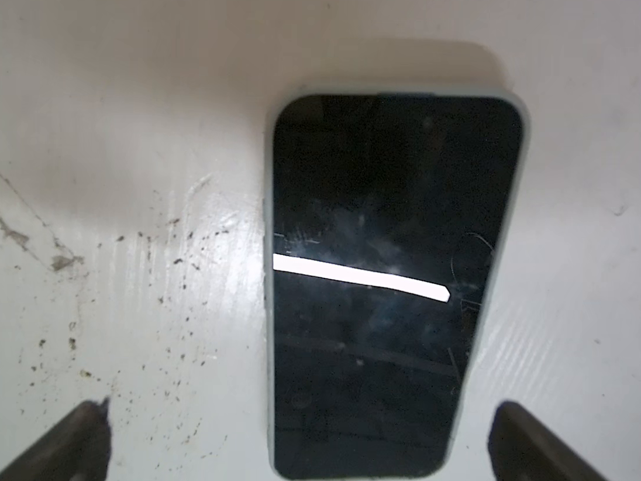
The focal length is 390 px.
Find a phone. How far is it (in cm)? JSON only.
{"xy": [393, 171], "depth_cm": 11.6}
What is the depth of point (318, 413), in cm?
15.2
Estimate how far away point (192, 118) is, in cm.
11.3
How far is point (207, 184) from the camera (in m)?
0.12
